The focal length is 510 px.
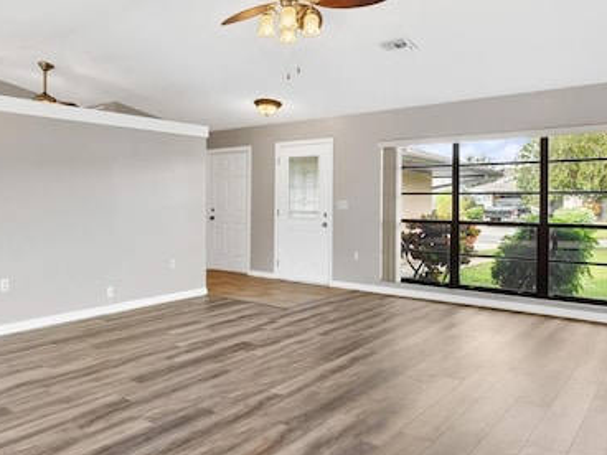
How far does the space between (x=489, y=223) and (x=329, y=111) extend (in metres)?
2.55

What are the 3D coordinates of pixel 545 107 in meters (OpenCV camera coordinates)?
(2.62, -1.33, 5.96)

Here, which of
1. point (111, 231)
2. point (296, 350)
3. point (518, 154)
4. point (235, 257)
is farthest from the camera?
point (235, 257)

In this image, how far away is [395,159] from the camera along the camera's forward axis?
23.0 feet

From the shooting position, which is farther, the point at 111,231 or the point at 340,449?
the point at 111,231

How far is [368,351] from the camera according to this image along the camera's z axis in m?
4.37

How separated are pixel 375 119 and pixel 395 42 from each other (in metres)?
2.19

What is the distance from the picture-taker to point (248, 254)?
856 cm

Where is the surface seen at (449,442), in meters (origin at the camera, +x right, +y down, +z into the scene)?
(0.73, 1.10, 2.81)

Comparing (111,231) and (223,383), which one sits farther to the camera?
(111,231)

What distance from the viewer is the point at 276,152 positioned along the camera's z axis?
811 cm

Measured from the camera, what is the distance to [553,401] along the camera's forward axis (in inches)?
137

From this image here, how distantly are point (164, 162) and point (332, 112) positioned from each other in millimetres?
2562

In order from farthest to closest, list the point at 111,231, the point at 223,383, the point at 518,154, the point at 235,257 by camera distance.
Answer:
the point at 235,257 → the point at 518,154 → the point at 111,231 → the point at 223,383

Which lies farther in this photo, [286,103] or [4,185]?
[286,103]

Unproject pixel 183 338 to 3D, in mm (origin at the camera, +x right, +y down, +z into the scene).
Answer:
(-1079, 992, 4525)

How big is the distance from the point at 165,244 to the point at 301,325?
80.5 inches

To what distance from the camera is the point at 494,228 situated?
7.18 meters

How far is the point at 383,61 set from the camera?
17.9 feet

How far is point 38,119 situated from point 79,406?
9.87ft

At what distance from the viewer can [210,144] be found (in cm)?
898

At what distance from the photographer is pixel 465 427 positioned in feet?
9.85

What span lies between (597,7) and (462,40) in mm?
1046
